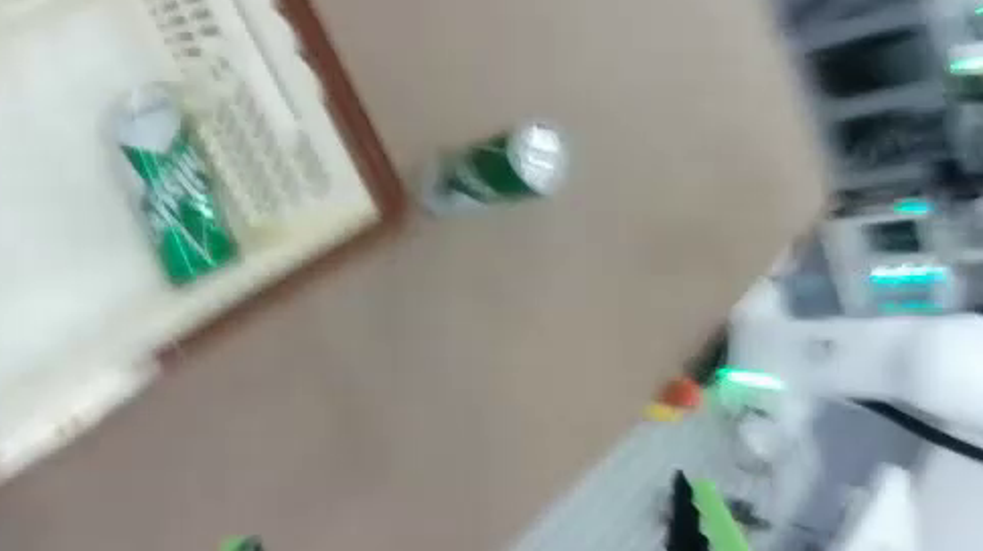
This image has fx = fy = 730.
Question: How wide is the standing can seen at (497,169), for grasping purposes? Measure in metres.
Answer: about 0.050 m

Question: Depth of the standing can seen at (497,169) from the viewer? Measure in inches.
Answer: about 20.3 in

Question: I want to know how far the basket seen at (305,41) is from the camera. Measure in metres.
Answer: about 0.333 m

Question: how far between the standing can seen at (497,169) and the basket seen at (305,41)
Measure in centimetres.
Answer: about 21.3 cm

